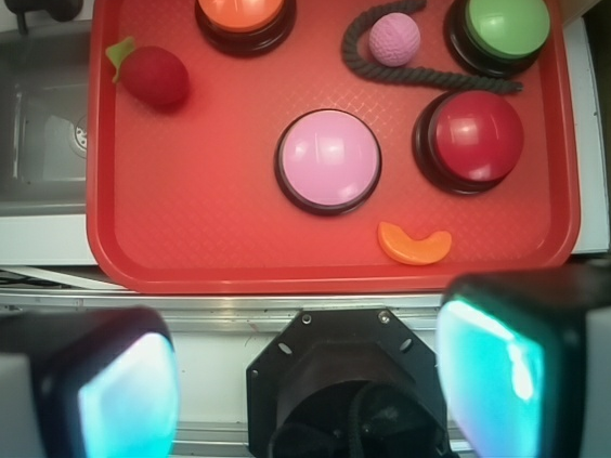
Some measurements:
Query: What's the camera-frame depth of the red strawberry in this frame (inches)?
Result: Estimated at 10.5 inches.
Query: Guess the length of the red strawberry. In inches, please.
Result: I'd say 2.9 inches.
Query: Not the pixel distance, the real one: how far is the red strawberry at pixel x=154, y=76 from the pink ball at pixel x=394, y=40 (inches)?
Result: 7.3 inches or so.
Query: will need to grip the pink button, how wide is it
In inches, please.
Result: Roughly 3.1 inches.
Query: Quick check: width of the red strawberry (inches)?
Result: 1.7 inches or so.
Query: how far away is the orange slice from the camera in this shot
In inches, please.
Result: Roughly 11.5 inches.
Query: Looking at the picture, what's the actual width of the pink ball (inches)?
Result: Approximately 1.6 inches.
